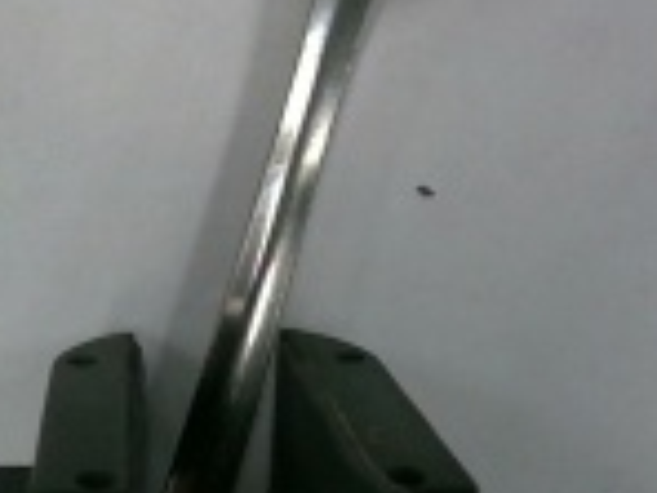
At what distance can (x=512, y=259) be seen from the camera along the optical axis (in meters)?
0.114

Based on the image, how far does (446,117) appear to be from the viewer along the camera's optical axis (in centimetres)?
11.0

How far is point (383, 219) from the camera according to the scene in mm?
110

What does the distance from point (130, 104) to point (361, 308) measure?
0.034m

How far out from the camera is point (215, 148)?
0.105 m

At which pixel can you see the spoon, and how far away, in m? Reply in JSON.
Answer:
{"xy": [299, 126], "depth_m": 0.106}

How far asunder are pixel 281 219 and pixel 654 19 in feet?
0.145

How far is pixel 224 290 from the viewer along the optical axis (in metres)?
0.107

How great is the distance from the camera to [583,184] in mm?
114

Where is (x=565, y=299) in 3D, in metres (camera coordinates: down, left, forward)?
(0.006, -0.026, 0.115)

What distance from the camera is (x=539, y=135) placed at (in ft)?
0.369

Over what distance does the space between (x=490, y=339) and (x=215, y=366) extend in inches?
1.23

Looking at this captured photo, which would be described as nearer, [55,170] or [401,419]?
[401,419]

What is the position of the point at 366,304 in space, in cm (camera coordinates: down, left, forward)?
(0.7, -0.4, 11.1)

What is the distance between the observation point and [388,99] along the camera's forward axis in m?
0.109

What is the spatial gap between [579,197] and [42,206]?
59 mm
